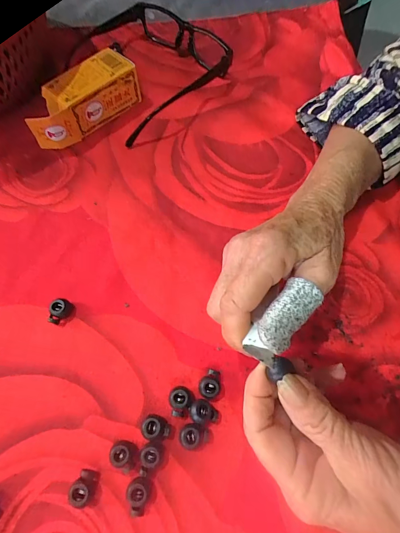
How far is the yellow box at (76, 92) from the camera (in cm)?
30.0
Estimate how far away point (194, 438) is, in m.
0.202
